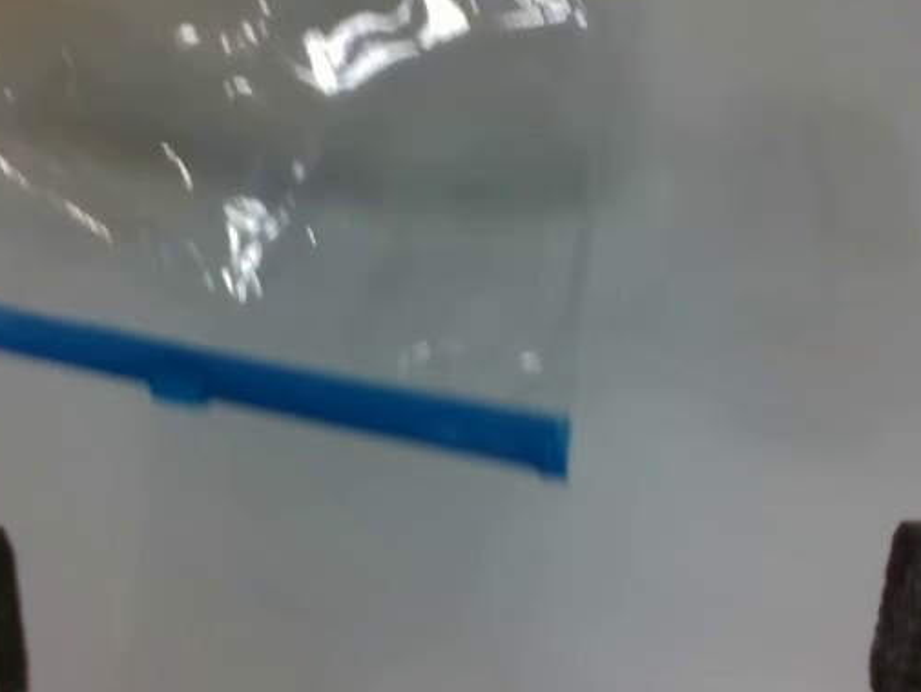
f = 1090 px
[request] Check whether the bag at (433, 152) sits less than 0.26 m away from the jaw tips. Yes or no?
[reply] Yes
